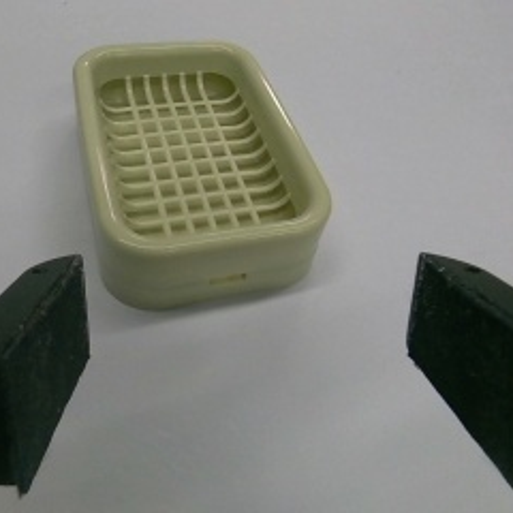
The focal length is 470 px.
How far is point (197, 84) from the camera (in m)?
0.230
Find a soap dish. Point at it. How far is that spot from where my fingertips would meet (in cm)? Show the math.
Where the fingertips would meet: at (240, 287), depth ≈ 11.4 cm
Soap dish: at (201, 169), depth ≈ 19.9 cm
Ahead = object depth - fingertip depth = 19.9 - 11.4 = 8.5 cm
Right of the fingertips ≈ -0.9 cm
Down from the fingertips ≈ -4.5 cm
Distance = sqrt(ahead^2 + right^2 + down^2) = sqrt(8.5^2 + (-0.9)^2 + (-4.5)^2) = 9.7 cm
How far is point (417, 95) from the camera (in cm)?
27.0
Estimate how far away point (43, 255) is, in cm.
18.1
